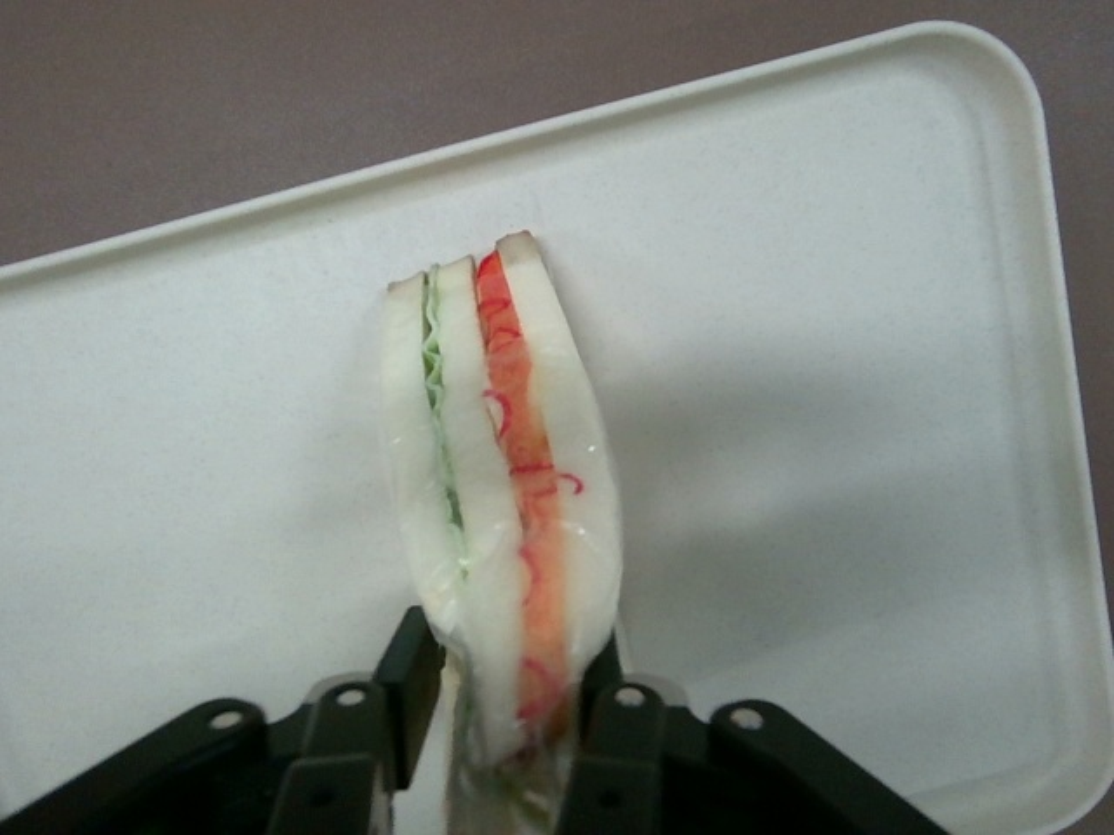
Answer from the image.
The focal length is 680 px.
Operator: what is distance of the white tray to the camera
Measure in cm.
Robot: 20.9
